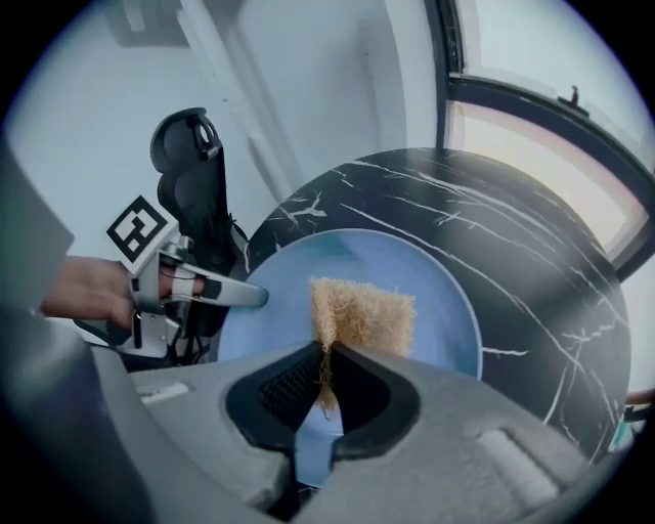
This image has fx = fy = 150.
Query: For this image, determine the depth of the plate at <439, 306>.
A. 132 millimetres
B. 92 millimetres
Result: A
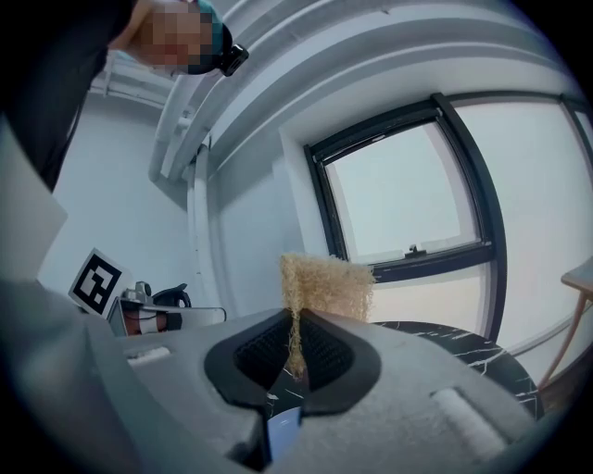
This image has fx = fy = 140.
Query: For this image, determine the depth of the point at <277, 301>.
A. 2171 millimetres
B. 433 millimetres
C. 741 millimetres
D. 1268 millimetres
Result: C
